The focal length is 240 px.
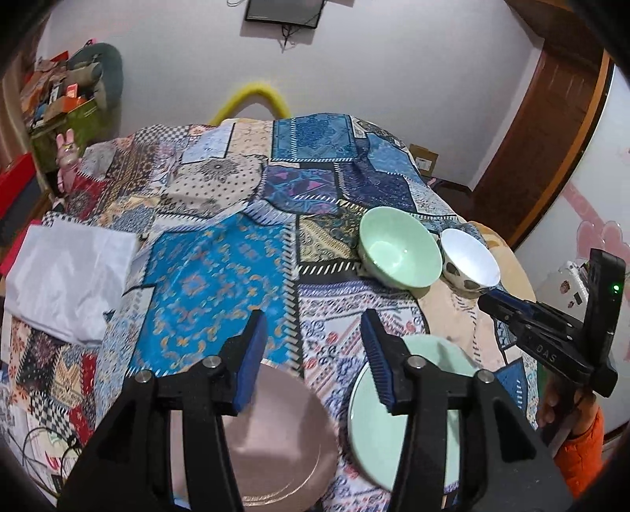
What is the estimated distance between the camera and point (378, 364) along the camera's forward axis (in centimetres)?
8.4

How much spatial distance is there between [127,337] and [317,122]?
768 mm

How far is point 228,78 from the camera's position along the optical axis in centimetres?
107.3

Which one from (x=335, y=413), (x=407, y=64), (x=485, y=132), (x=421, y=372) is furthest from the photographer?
(x=485, y=132)

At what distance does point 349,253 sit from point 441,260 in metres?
0.148

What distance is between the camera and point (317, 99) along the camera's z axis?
130.4 centimetres

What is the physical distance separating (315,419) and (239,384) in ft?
0.503

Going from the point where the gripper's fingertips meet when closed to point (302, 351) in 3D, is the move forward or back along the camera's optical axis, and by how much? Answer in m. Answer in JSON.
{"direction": "forward", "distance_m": 0.131}

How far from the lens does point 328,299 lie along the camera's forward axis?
317mm

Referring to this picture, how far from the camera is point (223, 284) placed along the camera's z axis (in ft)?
0.963

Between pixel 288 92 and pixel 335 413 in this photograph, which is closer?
pixel 335 413

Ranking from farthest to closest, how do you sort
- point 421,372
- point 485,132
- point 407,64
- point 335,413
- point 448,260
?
point 485,132, point 407,64, point 448,260, point 335,413, point 421,372

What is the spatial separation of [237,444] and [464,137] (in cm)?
235.5

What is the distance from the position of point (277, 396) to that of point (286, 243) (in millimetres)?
227

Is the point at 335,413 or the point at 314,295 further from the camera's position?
the point at 314,295

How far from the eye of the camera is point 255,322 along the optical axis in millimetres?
103

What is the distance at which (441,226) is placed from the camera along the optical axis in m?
0.454

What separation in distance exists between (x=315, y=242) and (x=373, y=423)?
266 mm

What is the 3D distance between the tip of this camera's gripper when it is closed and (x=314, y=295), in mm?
189

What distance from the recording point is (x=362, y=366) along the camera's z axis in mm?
252

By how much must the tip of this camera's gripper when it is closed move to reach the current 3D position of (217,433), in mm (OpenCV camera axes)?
(-27, 14, -82)

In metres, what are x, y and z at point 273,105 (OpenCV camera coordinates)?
(-0.259, -0.922, 1.278)

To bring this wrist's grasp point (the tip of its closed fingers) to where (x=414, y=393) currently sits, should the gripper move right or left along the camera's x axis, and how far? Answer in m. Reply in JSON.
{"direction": "right", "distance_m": 0.031}

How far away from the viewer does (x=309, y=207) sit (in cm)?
44.0

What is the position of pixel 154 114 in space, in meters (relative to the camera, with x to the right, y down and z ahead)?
(-1.023, -0.889, 1.088)

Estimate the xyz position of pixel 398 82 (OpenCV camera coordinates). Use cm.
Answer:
(55.4, -115.3, 125.7)

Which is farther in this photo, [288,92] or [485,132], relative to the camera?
[485,132]
